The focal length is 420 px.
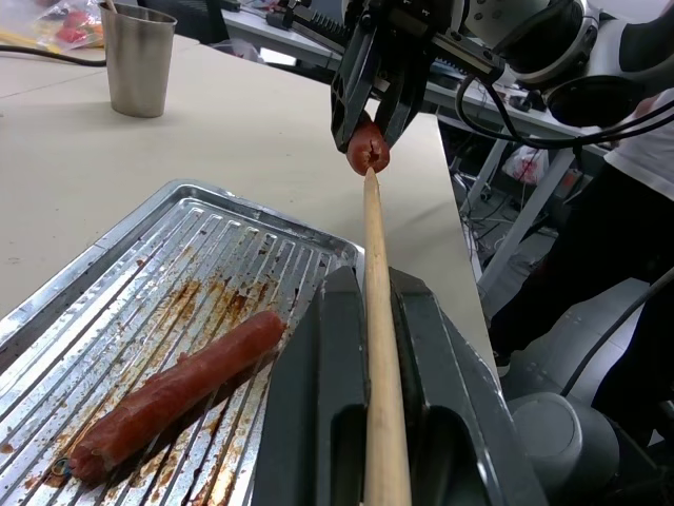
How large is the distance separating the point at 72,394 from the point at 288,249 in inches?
5.80

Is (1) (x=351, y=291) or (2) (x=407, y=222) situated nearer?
(1) (x=351, y=291)

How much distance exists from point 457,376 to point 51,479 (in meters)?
0.14

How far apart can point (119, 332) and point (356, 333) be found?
0.16 m

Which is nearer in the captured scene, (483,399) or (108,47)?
(483,399)

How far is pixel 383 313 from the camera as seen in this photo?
0.07 meters

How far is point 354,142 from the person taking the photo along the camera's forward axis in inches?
6.76

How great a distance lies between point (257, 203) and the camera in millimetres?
297

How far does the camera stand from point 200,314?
0.21m

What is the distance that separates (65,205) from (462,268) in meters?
0.27

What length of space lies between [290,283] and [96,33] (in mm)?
490

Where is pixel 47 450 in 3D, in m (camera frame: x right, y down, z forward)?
(-0.098, 0.066, 0.139)

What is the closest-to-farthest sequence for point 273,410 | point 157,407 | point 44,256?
point 273,410 → point 157,407 → point 44,256

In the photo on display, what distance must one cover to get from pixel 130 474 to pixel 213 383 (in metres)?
0.04

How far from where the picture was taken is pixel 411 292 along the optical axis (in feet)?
0.26

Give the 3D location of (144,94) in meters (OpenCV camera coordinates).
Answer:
(-0.181, -0.152, 0.390)

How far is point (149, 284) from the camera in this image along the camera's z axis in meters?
0.21

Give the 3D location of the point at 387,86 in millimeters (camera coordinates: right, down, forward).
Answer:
(24, -82, 202)

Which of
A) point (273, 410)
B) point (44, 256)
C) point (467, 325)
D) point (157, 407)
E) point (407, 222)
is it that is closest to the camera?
point (273, 410)

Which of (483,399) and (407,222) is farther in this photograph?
(407,222)

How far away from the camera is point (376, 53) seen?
7.32 inches

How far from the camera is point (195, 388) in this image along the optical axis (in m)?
0.16

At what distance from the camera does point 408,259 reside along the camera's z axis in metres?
0.31
